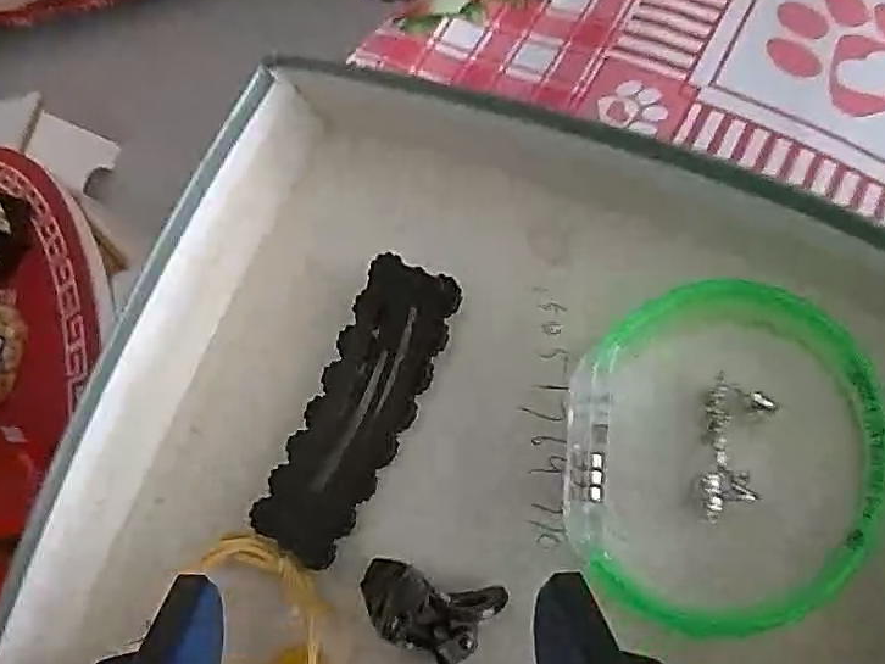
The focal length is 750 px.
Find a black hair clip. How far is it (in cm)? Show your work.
Location: (378, 373)
Opposite edges: (288, 552), (426, 271)
Apparent size = √((426 - 288)² + (552 - 271)²) = 313 px
True size ≈ 7.9 cm
Distance from the camera = focal length · true size / apparent size = 750 · 7.9 / 313 = 18.9 cm
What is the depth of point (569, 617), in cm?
10.2
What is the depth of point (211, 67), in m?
1.04
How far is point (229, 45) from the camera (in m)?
1.04
